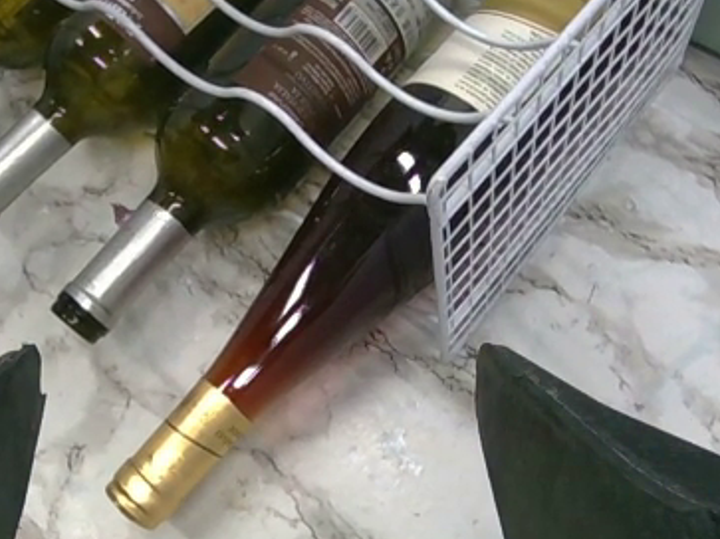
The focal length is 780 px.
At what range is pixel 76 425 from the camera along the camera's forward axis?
0.369 meters

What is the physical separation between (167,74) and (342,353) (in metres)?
0.170

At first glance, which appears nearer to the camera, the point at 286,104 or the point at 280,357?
the point at 280,357

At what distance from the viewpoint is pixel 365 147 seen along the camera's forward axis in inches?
13.72

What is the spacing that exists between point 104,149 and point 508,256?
244 millimetres

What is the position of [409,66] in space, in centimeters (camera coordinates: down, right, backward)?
(-10.8, 2.5, -41.5)

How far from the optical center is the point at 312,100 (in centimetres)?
35.9

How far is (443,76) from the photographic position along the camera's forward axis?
1.115 ft

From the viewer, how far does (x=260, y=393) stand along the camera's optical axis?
32.3cm

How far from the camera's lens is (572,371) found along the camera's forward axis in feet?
1.178

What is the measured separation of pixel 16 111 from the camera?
46.6 cm

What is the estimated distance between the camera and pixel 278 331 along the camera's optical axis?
324mm

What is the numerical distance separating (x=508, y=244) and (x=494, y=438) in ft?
0.677

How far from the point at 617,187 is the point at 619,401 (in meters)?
0.110

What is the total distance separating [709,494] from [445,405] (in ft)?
0.918

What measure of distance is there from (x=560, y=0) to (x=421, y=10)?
0.074 m

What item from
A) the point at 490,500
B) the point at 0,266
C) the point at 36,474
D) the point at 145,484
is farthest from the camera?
the point at 0,266

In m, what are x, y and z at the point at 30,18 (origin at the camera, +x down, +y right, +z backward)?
(-0.142, -0.185, -0.420)

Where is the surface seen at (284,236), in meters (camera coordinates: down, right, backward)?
(-0.017, -0.040, -0.407)

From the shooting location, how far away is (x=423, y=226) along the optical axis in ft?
1.084

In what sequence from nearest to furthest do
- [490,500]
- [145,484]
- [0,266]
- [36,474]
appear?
[145,484] < [490,500] < [36,474] < [0,266]

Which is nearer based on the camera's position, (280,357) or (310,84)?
(280,357)

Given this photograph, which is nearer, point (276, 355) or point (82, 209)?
point (276, 355)
